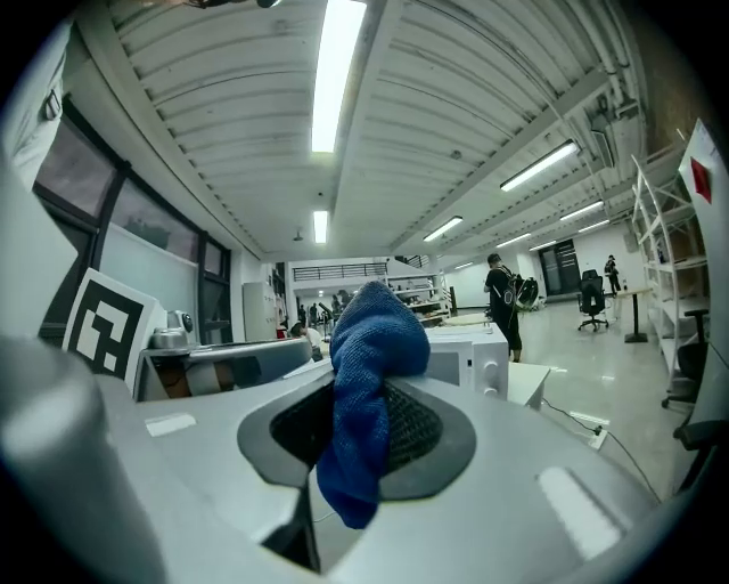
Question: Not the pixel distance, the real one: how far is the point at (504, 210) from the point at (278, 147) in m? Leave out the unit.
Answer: 4.2

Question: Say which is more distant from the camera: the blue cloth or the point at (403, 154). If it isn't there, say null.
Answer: point at (403, 154)

